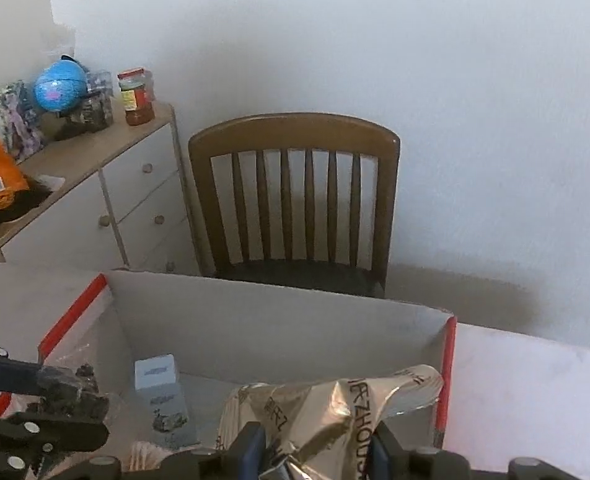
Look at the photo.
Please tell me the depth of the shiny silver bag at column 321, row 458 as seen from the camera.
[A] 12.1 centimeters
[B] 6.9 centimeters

[A] 12.1 centimeters

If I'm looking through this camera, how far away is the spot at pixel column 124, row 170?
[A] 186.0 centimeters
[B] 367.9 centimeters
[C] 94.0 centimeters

[C] 94.0 centimeters

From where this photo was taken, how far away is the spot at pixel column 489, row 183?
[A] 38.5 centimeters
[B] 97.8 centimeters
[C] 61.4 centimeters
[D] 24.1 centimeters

[B] 97.8 centimeters

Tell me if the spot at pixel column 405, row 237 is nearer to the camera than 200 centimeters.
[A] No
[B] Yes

[B] Yes

